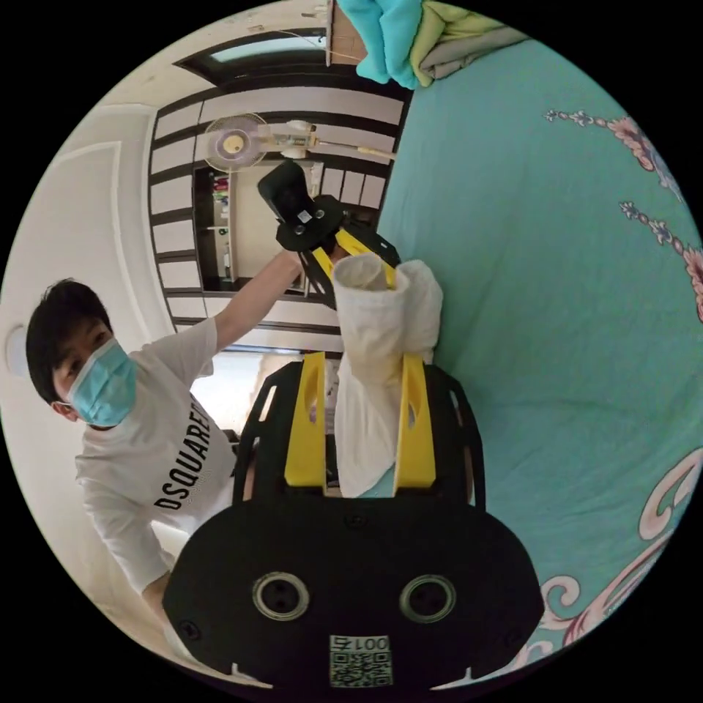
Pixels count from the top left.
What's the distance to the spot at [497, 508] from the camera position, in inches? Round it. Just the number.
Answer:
3
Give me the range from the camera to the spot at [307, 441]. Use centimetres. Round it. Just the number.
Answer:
7
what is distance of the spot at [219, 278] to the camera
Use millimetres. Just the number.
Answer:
2465
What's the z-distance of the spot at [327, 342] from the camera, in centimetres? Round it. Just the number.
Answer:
337
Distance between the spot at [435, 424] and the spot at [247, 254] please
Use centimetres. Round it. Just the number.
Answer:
311
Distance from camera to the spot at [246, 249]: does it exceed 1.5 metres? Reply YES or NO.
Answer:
YES
